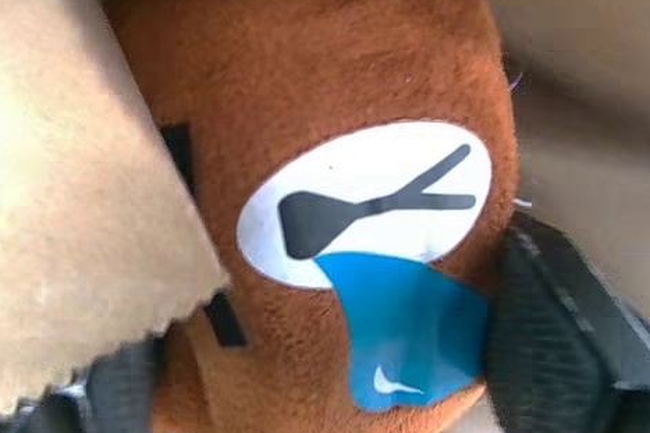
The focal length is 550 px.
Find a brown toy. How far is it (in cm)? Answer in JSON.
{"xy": [315, 18], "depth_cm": 7.1}
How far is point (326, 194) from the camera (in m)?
0.071
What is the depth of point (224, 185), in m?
0.071
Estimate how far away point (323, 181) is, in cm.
7.1
